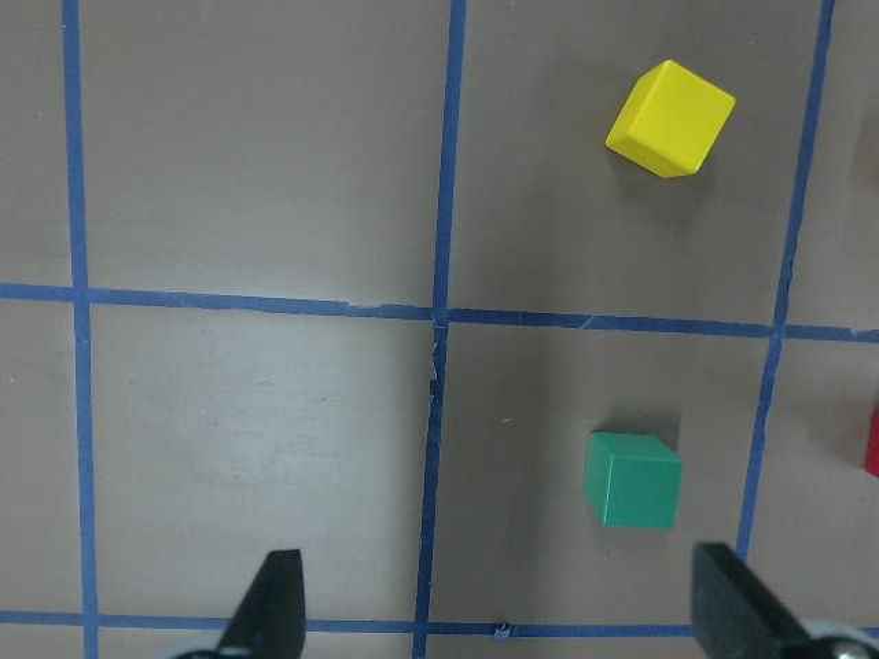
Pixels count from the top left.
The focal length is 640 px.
The side-to-side move that centers the gripper on the green cube is 0.11 m to the right.
Measured along the approach axis, the fingertips are short of the green cube by 0.25 m.
